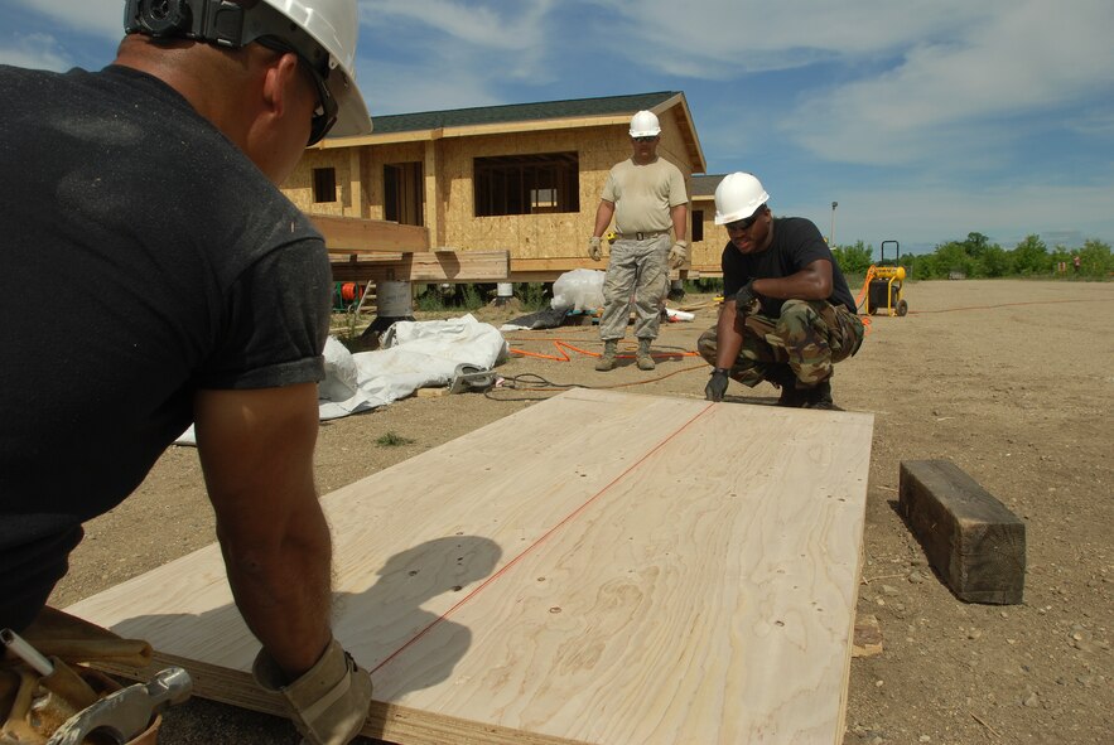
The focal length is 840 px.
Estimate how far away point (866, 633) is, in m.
2.223
